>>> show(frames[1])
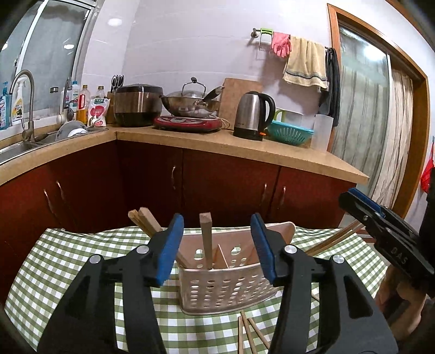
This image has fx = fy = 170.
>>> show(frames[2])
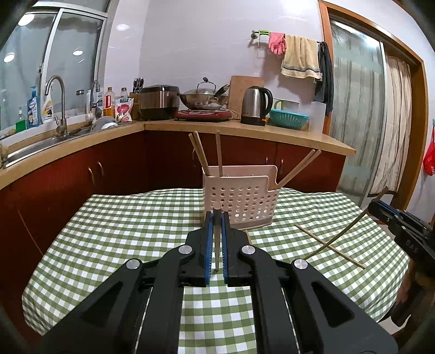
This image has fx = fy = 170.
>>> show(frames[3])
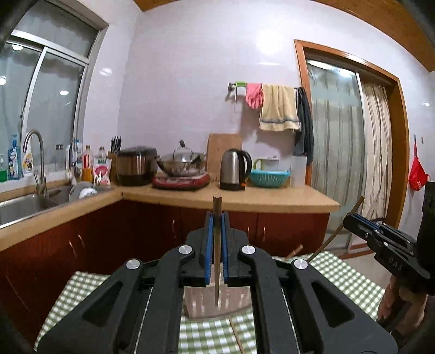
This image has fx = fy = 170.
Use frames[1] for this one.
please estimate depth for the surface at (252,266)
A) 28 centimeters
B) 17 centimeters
B) 17 centimeters
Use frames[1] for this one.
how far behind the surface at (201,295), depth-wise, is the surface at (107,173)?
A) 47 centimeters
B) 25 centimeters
A) 47 centimeters
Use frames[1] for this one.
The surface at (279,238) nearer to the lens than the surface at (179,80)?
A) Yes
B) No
A) Yes
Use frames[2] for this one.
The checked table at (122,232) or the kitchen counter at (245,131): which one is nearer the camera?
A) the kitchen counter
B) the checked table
B) the checked table
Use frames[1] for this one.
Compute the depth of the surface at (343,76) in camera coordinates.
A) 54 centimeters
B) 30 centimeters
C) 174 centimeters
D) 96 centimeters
D) 96 centimeters
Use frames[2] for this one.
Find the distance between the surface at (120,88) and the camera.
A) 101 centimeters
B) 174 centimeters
A) 101 centimeters
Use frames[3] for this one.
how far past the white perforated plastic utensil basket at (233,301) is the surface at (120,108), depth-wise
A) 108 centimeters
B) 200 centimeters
A) 108 centimeters
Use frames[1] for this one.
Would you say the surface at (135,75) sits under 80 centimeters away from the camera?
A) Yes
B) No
B) No
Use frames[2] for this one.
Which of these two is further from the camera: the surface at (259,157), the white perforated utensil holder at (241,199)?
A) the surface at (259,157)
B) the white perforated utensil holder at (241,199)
A) the surface at (259,157)
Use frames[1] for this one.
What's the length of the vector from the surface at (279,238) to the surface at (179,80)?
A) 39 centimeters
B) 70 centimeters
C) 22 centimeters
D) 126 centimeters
D) 126 centimeters
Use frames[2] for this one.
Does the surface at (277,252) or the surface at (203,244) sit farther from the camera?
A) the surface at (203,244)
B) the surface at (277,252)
B) the surface at (277,252)
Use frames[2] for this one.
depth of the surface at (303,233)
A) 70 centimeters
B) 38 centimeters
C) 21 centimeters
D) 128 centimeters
B) 38 centimeters
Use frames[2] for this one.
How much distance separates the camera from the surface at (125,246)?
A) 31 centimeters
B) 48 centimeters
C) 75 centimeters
A) 31 centimeters
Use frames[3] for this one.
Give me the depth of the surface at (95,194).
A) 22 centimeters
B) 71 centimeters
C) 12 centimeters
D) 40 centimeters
B) 71 centimeters
